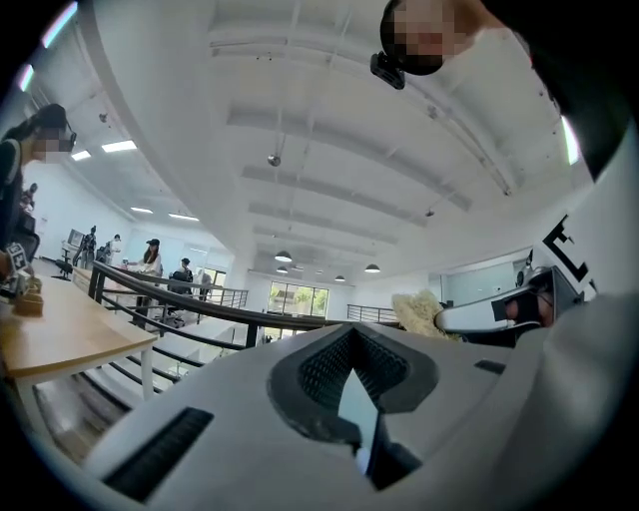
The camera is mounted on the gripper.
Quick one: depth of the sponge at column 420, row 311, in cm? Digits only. 14.3
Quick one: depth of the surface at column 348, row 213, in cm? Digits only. 465.6
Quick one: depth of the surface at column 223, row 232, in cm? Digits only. 352.9
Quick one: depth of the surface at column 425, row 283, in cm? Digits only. 438.1
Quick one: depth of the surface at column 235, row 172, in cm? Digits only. 317.5
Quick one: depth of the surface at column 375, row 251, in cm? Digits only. 684.8
